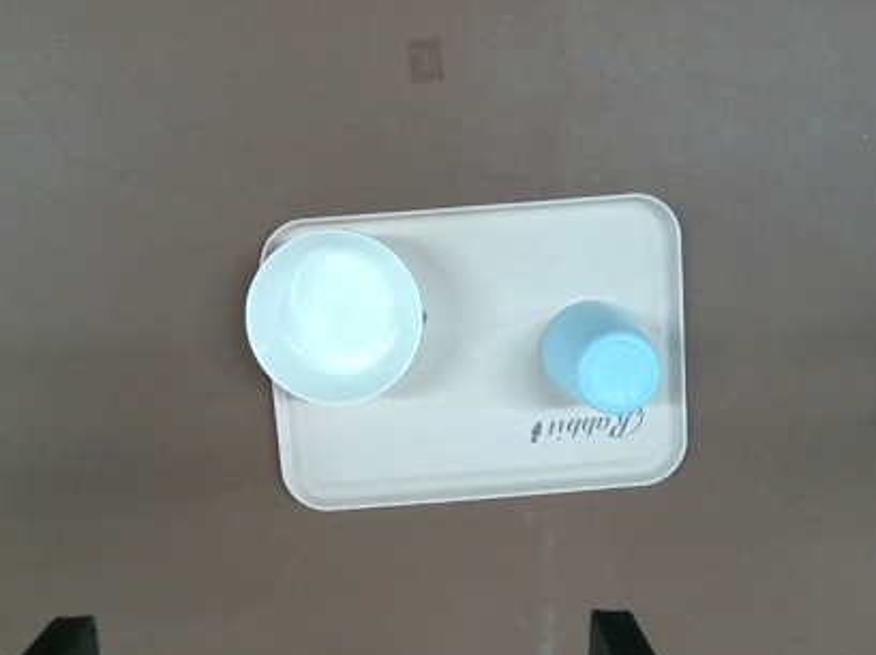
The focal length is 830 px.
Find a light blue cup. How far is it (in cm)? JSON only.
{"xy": [600, 360], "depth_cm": 53.0}
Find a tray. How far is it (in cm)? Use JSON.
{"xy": [472, 424], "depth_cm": 62.5}
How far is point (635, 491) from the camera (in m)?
0.634
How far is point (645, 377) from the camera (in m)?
0.532
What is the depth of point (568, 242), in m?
0.606
